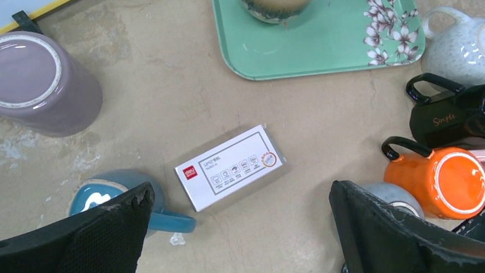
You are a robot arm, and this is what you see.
Input: Which way, right or left, should the speckled white mug @ (467, 56) be pushed, as seen from the camera, to bring it to the middle of the picture?
Output: Left.
Input: If the speckled white mug @ (467, 56) were slid straight up to the top edge of the photo, would it still be in the right half?
Output: Yes.
